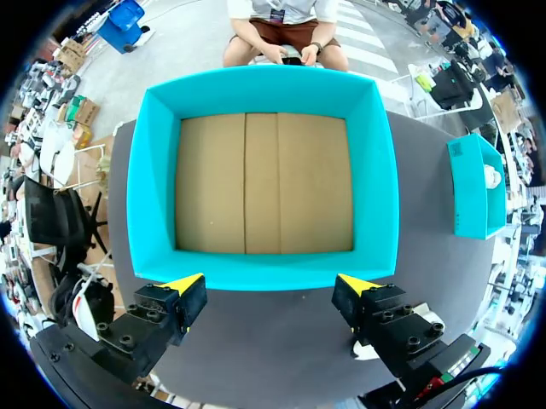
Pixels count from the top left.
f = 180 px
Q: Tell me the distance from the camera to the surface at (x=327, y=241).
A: That's 33.4 cm.
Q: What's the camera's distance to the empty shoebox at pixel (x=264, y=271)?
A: I'd say 24.6 cm.
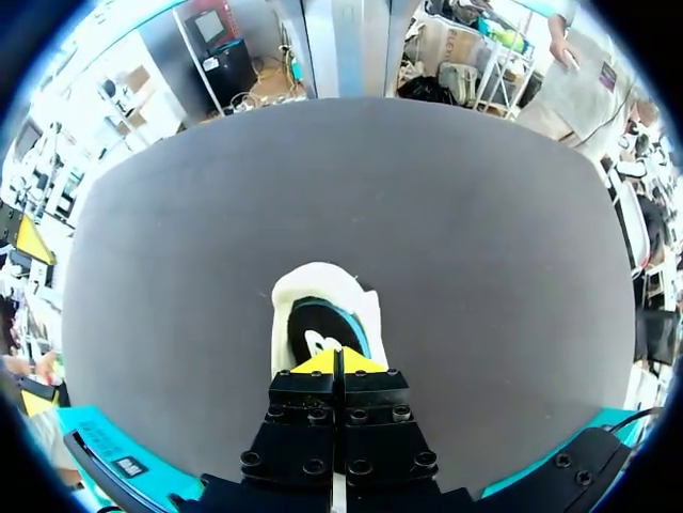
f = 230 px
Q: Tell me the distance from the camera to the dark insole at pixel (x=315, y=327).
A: That's 14.0 cm.
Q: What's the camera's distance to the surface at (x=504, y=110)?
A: I'd say 128.7 cm.
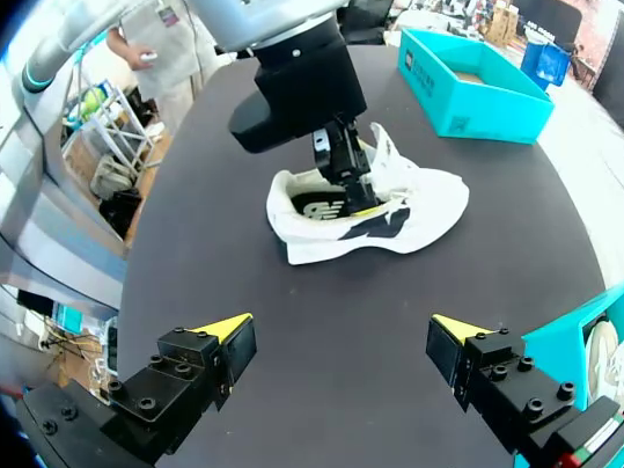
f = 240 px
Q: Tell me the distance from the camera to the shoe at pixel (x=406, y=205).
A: That's 27.1 cm.
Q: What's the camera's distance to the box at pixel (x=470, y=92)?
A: I'd say 31.7 cm.
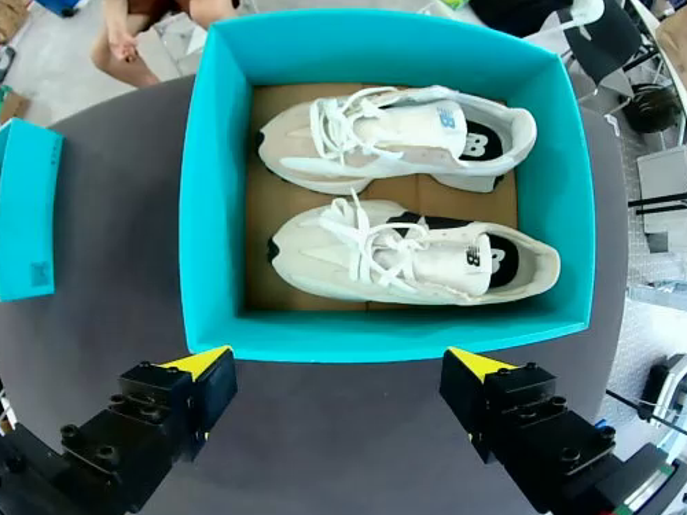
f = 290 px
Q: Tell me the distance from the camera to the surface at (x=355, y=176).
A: That's 27.4 cm.
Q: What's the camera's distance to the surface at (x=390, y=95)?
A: I'd say 23.0 cm.
